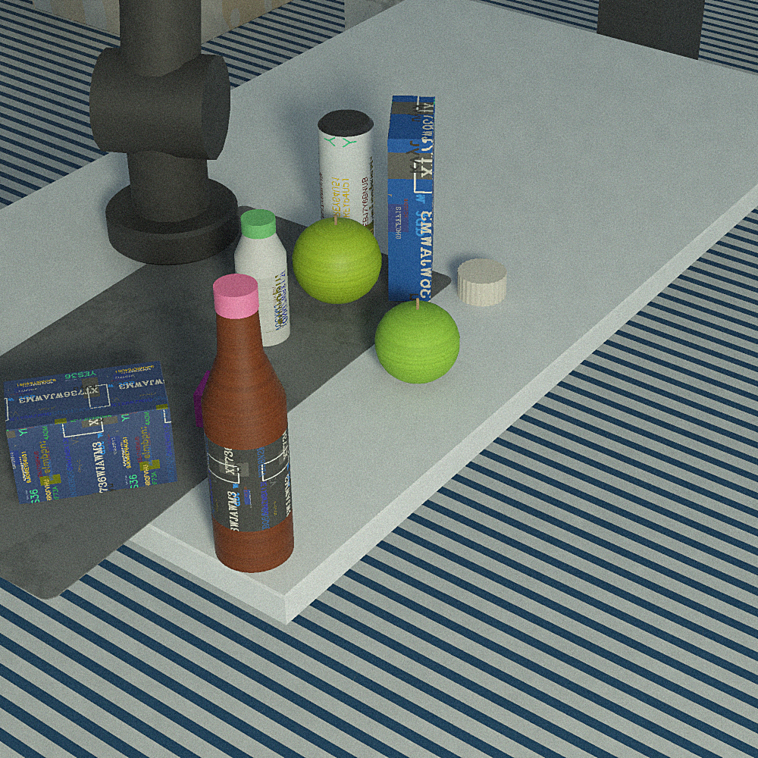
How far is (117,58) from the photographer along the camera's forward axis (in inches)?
56.66

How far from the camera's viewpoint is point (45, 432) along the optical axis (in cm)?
117.3

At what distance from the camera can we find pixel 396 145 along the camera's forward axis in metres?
1.352

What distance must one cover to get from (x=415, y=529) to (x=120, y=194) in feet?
2.502

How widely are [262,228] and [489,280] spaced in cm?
23.1

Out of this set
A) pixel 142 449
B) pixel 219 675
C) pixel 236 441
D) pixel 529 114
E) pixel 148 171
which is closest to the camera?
pixel 236 441

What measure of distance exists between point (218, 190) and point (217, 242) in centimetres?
7.2

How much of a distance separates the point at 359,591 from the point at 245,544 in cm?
91.5

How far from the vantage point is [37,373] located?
135.4cm

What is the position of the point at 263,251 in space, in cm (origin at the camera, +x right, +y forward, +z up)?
(-10.0, 133.5, 11.0)

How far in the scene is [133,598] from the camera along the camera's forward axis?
6.620 ft

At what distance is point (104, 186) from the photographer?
1.639m

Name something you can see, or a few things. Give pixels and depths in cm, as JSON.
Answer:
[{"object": "box", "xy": [89, 432], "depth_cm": 118.2}, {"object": "bottle", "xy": [268, 271], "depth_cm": 134.2}]

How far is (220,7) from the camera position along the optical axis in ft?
11.506

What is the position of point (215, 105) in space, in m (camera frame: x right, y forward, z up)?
(-0.154, 1.459, 0.258)

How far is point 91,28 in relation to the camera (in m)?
3.589

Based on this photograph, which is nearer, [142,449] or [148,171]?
[142,449]

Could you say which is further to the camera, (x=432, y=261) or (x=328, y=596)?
(x=328, y=596)
